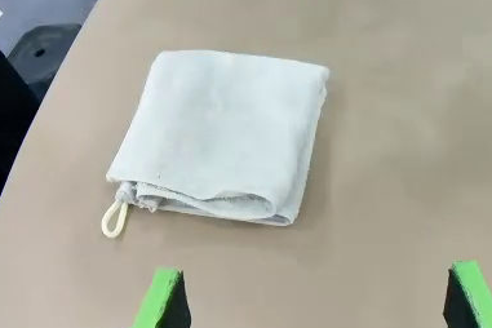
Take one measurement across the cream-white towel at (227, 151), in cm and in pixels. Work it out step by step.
Real span ≈ 17.4 cm
Opposite edges: (124, 140), (310, 160)
Apparent span = √((310 - 124)² + (160 - 140)²) = 187 px
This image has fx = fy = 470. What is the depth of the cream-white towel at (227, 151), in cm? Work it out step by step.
Distance = focal length × real span / apparent span = 470 × 17.4 / 187 = 43.7 cm
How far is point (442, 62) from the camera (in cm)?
50.1
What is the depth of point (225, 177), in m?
0.399
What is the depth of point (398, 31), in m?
0.533
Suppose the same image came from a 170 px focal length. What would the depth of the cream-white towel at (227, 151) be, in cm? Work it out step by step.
Distance = focal length × real span / apparent span = 170 × 17.4 / 187 = 15.8 cm
